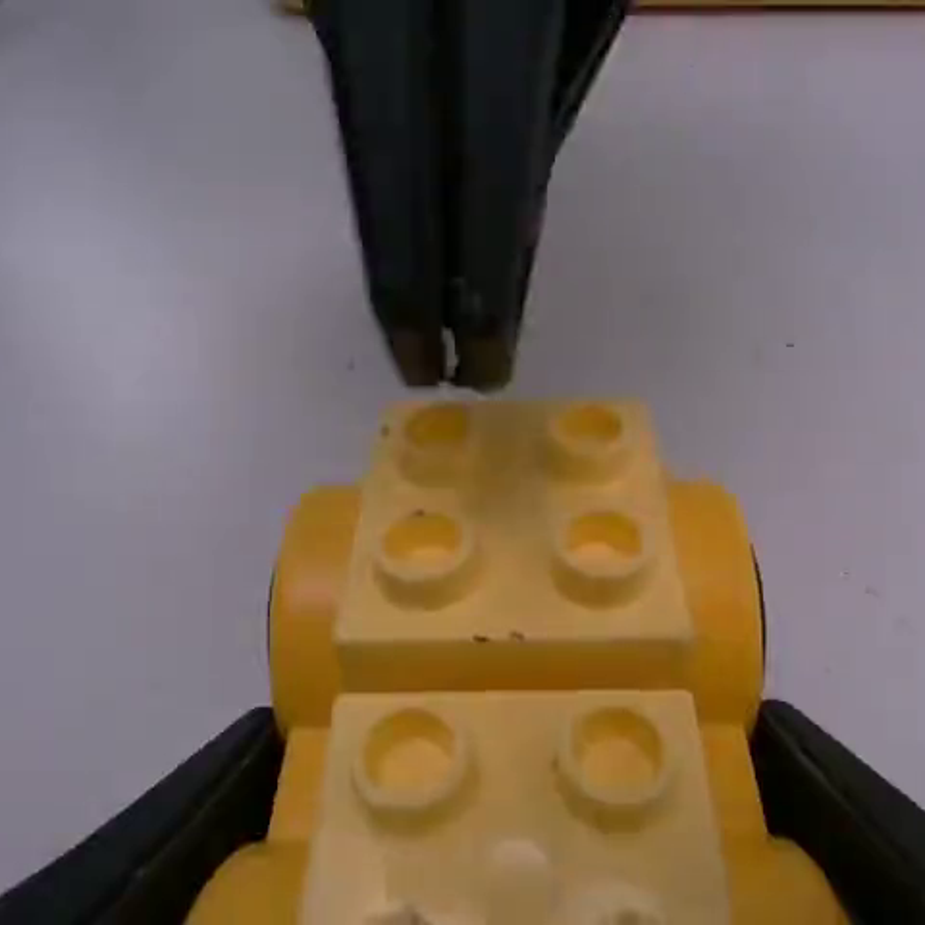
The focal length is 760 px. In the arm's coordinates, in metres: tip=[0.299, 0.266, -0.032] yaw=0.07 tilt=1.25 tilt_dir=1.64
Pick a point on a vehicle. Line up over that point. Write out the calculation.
Vehicle: at (517, 627)
Spot straight below the gripper: (524, 748)
Offset right in the image ≈ 0.000 m
Offset up in the image ≈ -0.002 m
Image right, in the arm's axes = (cos(yaw), sin(yaw)) = (cos(0.07), sin(0.07)) = (0.998, 0.070)
Image up, in the arm's axes = (-sin(yaw), cos(yaw)) = (-0.070, 0.998)
Move = offset right × image right + offset up × image up = 0.000 × (0.998, 0.070) + (-0.002) × (-0.070, 0.998) = (0.000, -0.002) m
Target = tip + move = (0.299, 0.266) + (0.000, -0.002) = (0.299, 0.264) m
Length of the move = √(0.000² + (-0.002)²) = 0.002 m
Lined up to begin with (within 0.02 m)? 0.002 < 0.02, so yes
